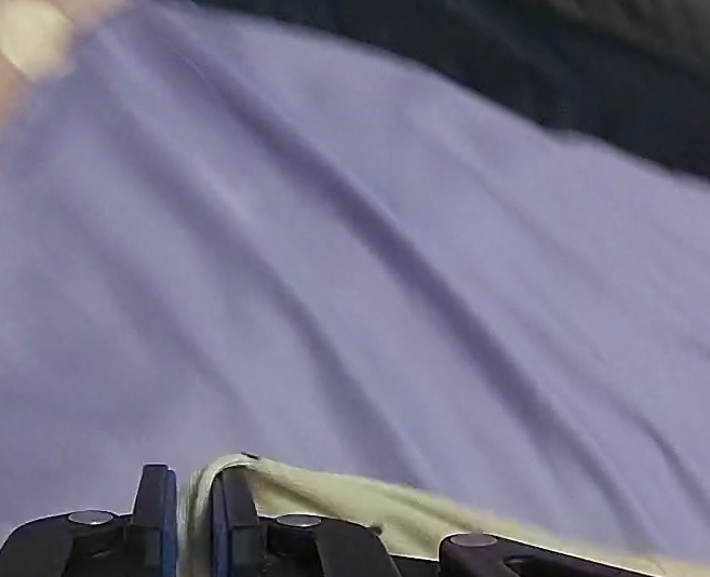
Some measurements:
please estimate depth for the spot at pixel 37,12
=> 17.7 in.
Which is the more distant of the spot at pixel 504,564 and the spot at pixel 522,58?
=> The spot at pixel 522,58.
Let me know the depth of the spot at pixel 685,393.
=> 15.5 in.
